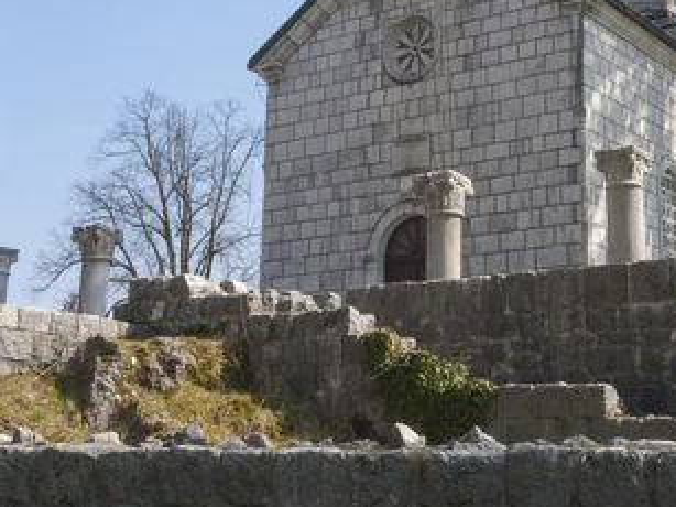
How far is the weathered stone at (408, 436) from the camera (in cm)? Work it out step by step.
Edges: (386, 437), (425, 441)
Physical span ≈ 16.3 cm
Span in the image = √((425 - 386)² + (441 - 437)²) = 39 px
Focal length ≈ 1190 px
Depth = focal length × physical span / span in the image = 1190 × 16.3 / 39 = 497.4 cm
